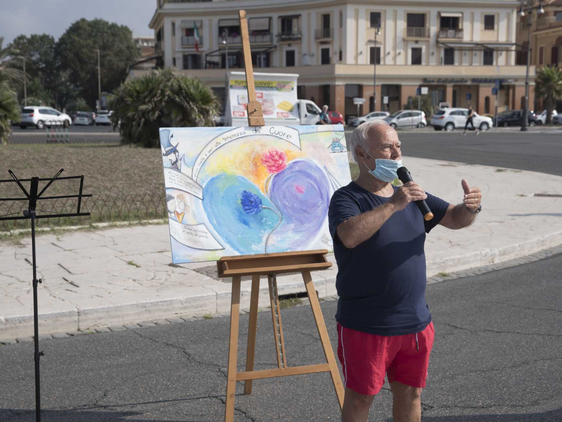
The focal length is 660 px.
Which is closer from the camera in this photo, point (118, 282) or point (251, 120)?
point (251, 120)

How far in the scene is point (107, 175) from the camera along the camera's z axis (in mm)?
13489

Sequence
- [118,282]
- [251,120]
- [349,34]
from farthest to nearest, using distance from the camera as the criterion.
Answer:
[349,34] → [118,282] → [251,120]

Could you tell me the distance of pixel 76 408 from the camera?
4306 mm

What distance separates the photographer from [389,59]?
66.6 metres

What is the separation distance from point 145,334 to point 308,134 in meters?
2.41

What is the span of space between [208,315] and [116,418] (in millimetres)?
2298

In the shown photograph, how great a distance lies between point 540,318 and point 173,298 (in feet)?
11.4

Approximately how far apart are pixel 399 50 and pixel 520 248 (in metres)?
61.0

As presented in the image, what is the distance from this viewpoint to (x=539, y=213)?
11.3m

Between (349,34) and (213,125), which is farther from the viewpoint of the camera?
(349,34)

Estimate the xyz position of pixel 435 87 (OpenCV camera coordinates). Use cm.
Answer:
(1594, -1275, 6728)

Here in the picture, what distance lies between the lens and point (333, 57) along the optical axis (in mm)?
66850

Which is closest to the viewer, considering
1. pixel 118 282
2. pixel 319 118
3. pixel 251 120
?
pixel 251 120

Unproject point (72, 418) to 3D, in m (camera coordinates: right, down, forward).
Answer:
(-1.31, 1.30, 4.15)

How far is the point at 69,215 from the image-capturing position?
419cm

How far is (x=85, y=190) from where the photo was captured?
1251cm

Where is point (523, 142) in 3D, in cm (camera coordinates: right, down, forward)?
(1160, -330, 3121)

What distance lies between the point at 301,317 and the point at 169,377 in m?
1.76

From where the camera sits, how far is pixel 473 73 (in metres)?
67.2

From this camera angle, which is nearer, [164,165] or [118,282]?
[164,165]

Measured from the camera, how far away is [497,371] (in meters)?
4.76

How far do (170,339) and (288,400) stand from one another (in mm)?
1651
